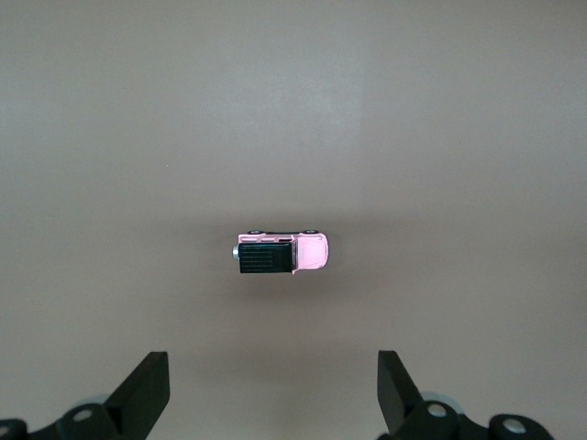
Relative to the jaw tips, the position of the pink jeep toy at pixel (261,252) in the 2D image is higher.
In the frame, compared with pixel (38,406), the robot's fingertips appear higher.
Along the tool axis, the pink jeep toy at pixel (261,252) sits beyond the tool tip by 308 mm.
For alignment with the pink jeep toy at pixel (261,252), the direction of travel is left.
